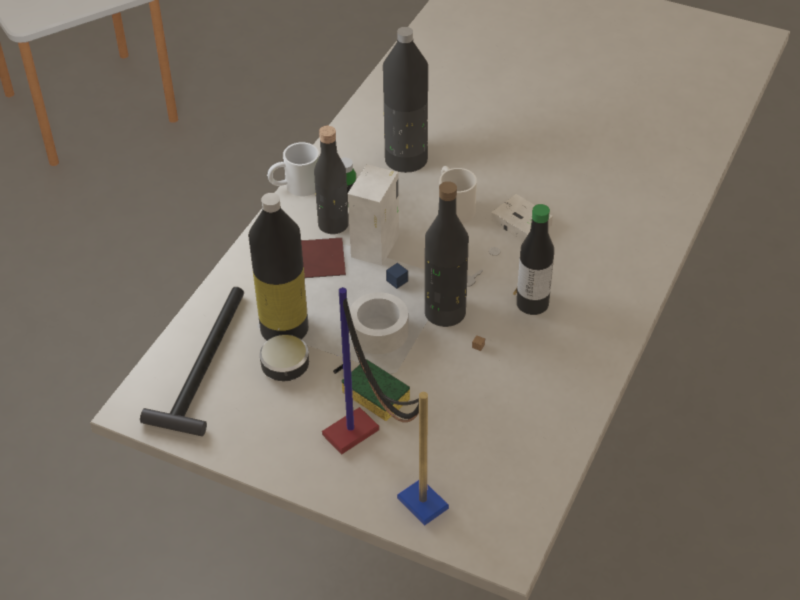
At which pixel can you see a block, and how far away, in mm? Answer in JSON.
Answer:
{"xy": [397, 275], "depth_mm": 2457}

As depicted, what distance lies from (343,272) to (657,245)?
0.601 m

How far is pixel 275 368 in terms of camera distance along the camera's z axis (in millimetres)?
2299

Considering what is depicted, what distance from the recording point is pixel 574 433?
7.343 feet

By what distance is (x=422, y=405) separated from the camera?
6.401 ft

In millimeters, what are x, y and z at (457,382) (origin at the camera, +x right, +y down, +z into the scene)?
(100, 143, 2317)

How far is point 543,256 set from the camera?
232.3cm

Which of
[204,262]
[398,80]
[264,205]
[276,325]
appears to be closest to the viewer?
[264,205]

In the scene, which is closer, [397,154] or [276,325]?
[276,325]

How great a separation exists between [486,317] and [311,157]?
51.6cm

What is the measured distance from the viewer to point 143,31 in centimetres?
434.9

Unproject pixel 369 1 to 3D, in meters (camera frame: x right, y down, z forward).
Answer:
(-0.102, -0.995, 4.455)

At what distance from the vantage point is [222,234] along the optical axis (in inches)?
145.02

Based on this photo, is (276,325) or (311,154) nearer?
(276,325)

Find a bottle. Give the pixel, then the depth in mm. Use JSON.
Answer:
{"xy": [405, 105], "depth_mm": 2577}

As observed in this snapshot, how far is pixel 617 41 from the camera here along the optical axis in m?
3.003

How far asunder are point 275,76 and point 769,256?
5.274ft

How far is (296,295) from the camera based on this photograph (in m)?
2.305

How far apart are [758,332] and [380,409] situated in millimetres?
1508
